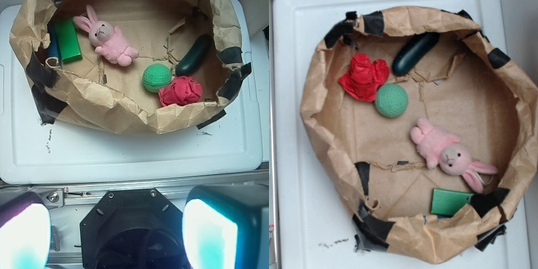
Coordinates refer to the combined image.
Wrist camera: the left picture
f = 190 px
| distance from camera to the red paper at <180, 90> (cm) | 26 |
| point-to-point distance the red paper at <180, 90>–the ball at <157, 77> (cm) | 4 |
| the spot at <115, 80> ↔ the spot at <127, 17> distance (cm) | 11 |
